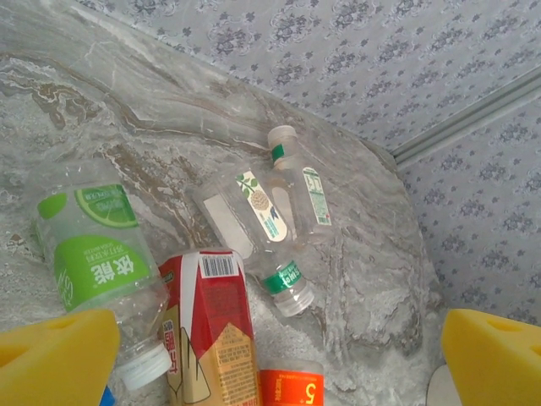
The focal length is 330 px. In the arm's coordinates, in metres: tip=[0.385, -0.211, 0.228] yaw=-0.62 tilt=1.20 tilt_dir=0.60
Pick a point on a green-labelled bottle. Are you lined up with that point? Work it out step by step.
Green-labelled bottle: at (93, 254)
Where the gripper would land if lowered straight down: (75, 389)
Offset right in the image ~ -0.027 m (measured parallel to the ground, though from here the point appears right of the landing spot)
Offset up in the image ~ 0.070 m
Image right, in the arm's axes = (cos(yaw), sin(yaw)) = (cos(-0.62), sin(-0.62)) = (0.814, -0.581)
Image up, in the arm's axes = (-sin(yaw), cos(yaw)) = (0.581, 0.814)
Move = offset right * image right + offset up * image up = -0.027 * (0.814, -0.581) + 0.070 * (0.581, 0.814) = (0.019, 0.073) m
Target = tip + move = (0.385, -0.211) + (0.019, 0.073) = (0.404, -0.138) m
Length of the move = sqrt(0.019**2 + 0.073**2) = 0.075 m
Lined up (within 0.02 m)? 0.075 >= 0.02, so no
